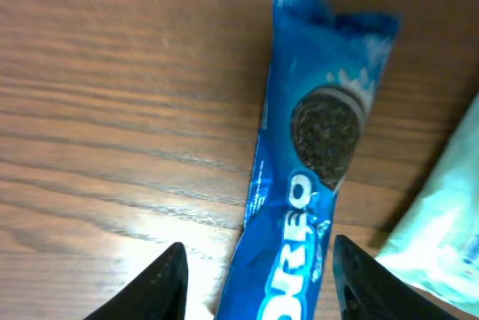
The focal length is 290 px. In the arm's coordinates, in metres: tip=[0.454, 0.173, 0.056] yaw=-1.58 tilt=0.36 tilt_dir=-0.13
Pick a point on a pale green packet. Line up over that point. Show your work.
Pale green packet: pixel (461, 245)
Going straight down, the gripper lands at: (249, 230)
Error right in the image ~ 0.108 m
Error up in the image ~ -0.012 m
Image right, in the arm's axes = (cos(yaw), sin(yaw)) = (cos(-1.58), sin(-1.58)) = (-0.009, -1.000)
Image up, in the arm's axes = (-sin(yaw), cos(yaw)) = (1.000, -0.009)
Move = error right * image right + error up * image up = 0.108 * (-0.009, -1.000) + (-0.012) * (1.000, -0.009) = (-0.013, -0.108) m
Target = tip + move = (0.454, 0.173) + (-0.013, -0.108) = (0.441, 0.065) m
Length of the move = sqrt((-0.013)**2 + (-0.108)**2) = 0.109 m
Lined up already (within 0.02 m)? 0.109 >= 0.02, so no
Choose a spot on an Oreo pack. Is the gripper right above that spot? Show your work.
Oreo pack: pixel (331, 48)
Going straight down, the gripper lands at: (249, 230)
Error right in the image ~ 0.032 m
Error up in the image ~ 0.077 m
Image right, in the arm's axes = (cos(yaw), sin(yaw)) = (cos(-1.58), sin(-1.58)) = (-0.009, -1.000)
Image up, in the arm's axes = (-sin(yaw), cos(yaw)) = (1.000, -0.009)
Move = error right * image right + error up * image up = 0.032 * (-0.009, -1.000) + 0.077 * (1.000, -0.009) = (0.077, -0.033) m
Target = tip + move = (0.454, 0.173) + (0.077, -0.033) = (0.531, 0.140) m
Length of the move = sqrt(0.077**2 + (-0.033)**2) = 0.084 m
Lined up (within 0.02 m)? 0.084 >= 0.02, so no
